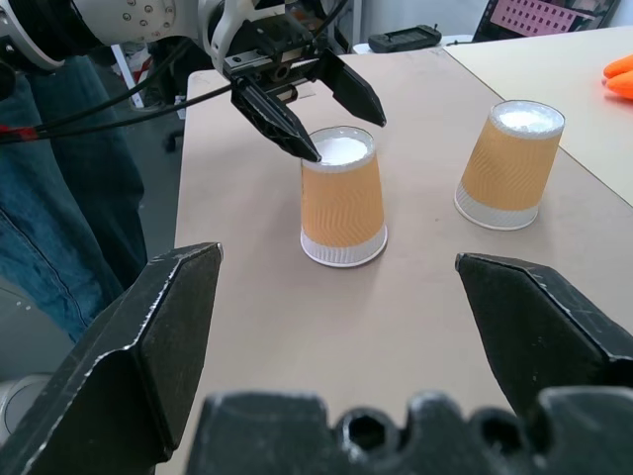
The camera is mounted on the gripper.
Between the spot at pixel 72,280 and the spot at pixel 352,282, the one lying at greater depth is the spot at pixel 72,280.
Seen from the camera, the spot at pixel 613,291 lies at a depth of 27.9cm.
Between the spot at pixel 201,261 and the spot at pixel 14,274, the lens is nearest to the spot at pixel 201,261.
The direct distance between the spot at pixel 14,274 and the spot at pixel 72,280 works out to 10.4cm.
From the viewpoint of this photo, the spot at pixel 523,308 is 7.5cm away.
